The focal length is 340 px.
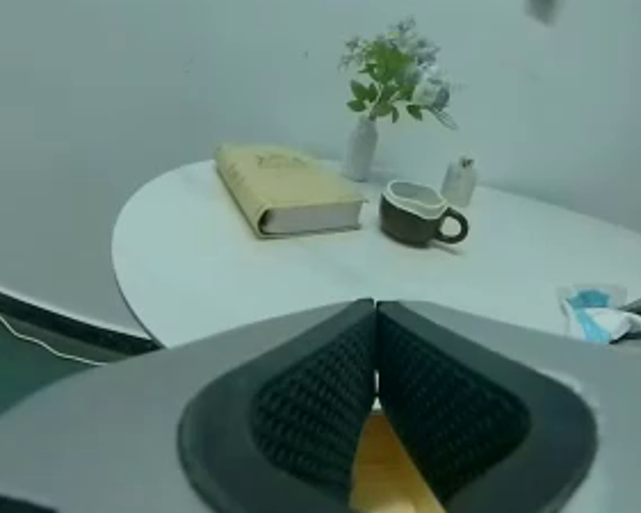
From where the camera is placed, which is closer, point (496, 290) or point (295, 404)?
point (295, 404)

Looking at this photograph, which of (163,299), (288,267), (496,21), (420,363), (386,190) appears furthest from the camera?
(496,21)

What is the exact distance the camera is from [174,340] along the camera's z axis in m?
0.280

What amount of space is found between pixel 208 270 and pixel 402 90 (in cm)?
40.5

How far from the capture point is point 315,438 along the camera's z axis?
9.3 centimetres

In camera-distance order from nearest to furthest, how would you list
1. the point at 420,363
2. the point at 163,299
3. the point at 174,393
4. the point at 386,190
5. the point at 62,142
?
the point at 174,393
the point at 420,363
the point at 163,299
the point at 386,190
the point at 62,142

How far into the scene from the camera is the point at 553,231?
647 millimetres

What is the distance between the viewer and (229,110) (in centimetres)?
70.2

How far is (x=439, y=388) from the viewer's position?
8.9 centimetres

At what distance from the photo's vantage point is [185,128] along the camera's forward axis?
720mm

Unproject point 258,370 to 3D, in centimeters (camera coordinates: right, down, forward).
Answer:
(-1.4, 2.6, 8.0)

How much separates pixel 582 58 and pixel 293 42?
31.01 inches

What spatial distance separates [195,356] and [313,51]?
2.339 ft

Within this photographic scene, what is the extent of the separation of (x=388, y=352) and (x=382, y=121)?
71.7 cm

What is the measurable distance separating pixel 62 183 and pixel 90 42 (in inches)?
14.15

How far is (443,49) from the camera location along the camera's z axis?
0.644 meters

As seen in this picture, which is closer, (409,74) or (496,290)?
(496,290)

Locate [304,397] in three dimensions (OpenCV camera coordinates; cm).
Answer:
(-0.4, 3.4, 8.7)

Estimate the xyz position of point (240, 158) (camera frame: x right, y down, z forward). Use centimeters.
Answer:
(-12.6, -14.5, 51.5)

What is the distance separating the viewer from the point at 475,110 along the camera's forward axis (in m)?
0.730

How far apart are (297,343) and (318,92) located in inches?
27.73

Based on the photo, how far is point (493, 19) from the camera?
23.80 inches

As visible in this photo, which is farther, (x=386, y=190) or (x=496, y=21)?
(x=496, y=21)
